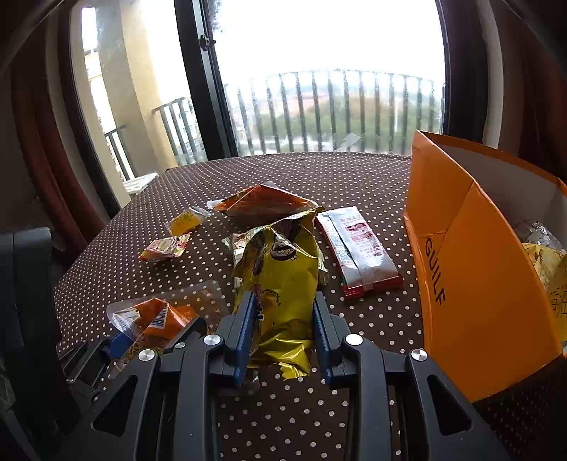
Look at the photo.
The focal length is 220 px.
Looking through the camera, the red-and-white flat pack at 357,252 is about 194 millimeters away.
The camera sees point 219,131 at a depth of 561 millimeters.
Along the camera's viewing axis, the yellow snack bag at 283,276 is 107 millimeters out.
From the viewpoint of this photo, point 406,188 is 292 millimeters away.
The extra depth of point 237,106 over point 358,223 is 336 millimeters.
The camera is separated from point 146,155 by 1844 millimeters.
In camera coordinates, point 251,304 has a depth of 103 millimeters.
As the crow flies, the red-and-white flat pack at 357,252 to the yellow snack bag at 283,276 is 110 millimeters.
